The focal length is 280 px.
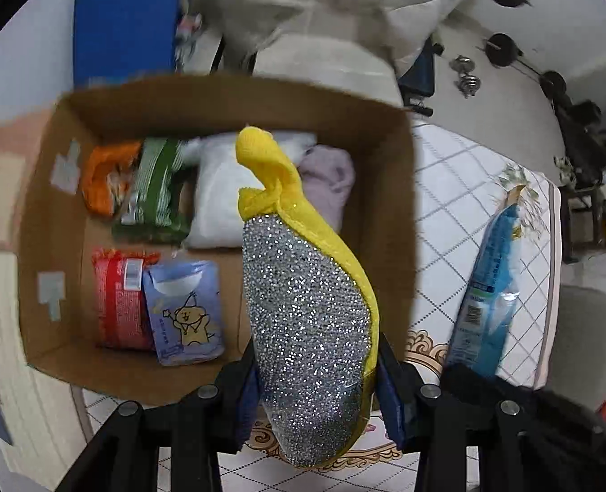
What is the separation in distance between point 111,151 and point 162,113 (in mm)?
62

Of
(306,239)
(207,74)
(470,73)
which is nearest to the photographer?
(306,239)

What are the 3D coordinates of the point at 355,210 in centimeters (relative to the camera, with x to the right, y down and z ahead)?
(5.9, -4.1, 30.4)

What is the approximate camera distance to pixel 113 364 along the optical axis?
19.8cm

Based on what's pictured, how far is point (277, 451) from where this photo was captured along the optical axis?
0.923 ft

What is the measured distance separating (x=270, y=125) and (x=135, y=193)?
0.14m

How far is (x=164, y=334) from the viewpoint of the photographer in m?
0.22

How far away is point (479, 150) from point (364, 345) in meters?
0.42

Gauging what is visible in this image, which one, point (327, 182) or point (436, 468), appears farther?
point (327, 182)

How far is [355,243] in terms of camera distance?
0.988 ft

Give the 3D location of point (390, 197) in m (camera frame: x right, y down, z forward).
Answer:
(0.080, -0.046, 0.243)

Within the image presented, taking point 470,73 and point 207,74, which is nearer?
point 207,74

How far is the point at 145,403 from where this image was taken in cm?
15.1

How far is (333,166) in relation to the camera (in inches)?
9.87

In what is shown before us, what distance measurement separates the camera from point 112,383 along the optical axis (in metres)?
0.16

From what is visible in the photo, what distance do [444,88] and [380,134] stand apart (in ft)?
4.77

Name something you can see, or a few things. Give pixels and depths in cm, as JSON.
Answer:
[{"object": "lilac cloth", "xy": [330, 182], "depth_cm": 25.5}, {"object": "open cardboard box", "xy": [386, 177], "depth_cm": 25.3}, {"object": "green pack", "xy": [157, 195], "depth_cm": 21.8}, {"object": "red pack", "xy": [119, 299], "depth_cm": 22.0}, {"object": "blue tissue pack", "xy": [184, 312], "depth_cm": 23.9}, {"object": "orange pack", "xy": [105, 182], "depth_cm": 22.3}]

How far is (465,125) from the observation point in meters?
1.24
